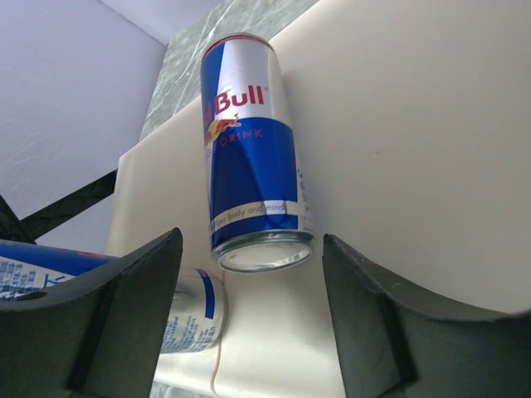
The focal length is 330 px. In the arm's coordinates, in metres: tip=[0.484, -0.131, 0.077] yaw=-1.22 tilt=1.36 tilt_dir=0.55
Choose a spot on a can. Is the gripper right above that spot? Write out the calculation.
Can: pixel (260, 215)
Spot straight below the gripper: (251, 239)
Gap right in the image: about 0.012 m
Gap up in the image: about 0.007 m
Image right, in the arm's axes = (cos(yaw), sin(yaw)) = (cos(-1.22), sin(-1.22)) = (0.344, -0.939)
Image up, in the arm's axes = (-sin(yaw), cos(yaw)) = (0.939, 0.344)
Move = gap right * image right + gap up * image up = 0.012 * (0.344, -0.939) + 0.007 * (0.939, 0.344) = (0.011, -0.009) m
Target = tip + move = (0.484, -0.131) + (0.011, -0.009) = (0.495, -0.140) m
Distance to move = sqrt(0.011^2 + (-0.009)^2) = 0.014 m
Lined up (within 0.02 m)? 0.014 < 0.02, so yes
